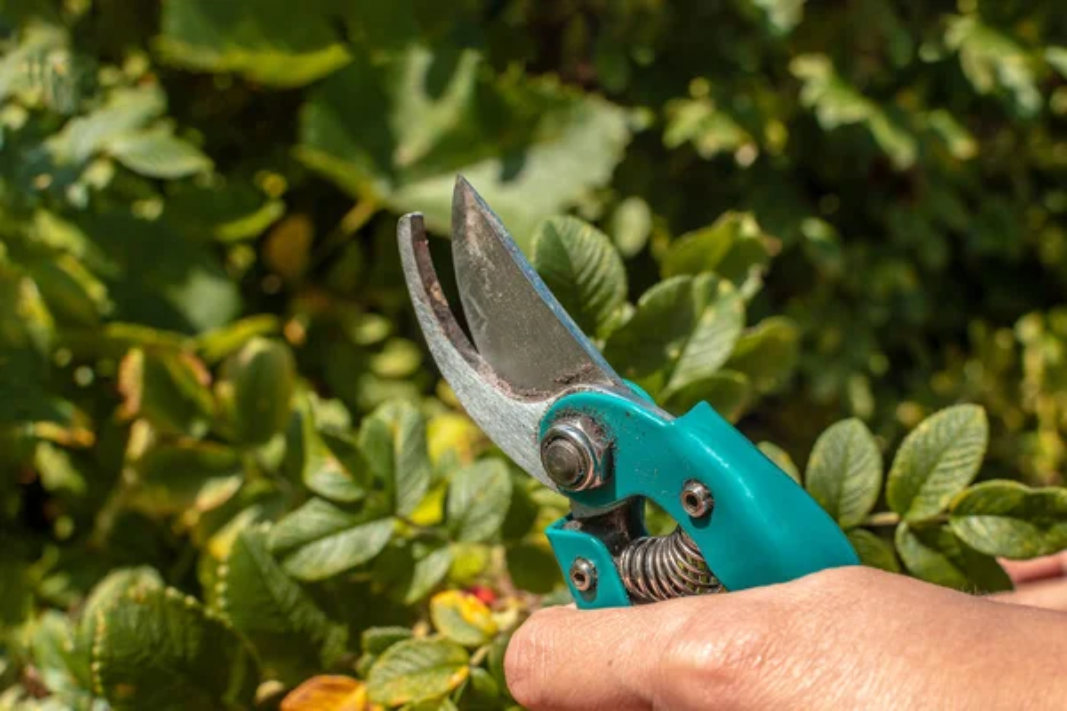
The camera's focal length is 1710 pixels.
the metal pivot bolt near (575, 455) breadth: 0.018 m
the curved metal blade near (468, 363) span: 0.078 m
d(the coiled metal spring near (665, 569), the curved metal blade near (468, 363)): 0.077 m
